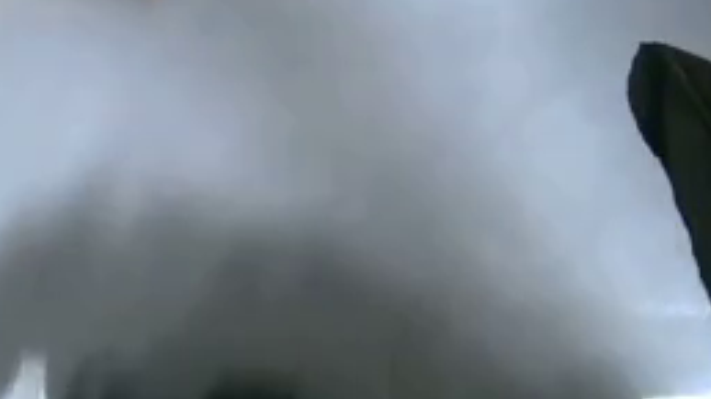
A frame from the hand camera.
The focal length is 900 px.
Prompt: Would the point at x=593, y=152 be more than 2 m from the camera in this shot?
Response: No

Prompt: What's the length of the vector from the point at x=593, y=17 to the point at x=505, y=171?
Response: Approximately 0.122 m

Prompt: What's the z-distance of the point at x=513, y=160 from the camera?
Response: Approximately 0.662 m

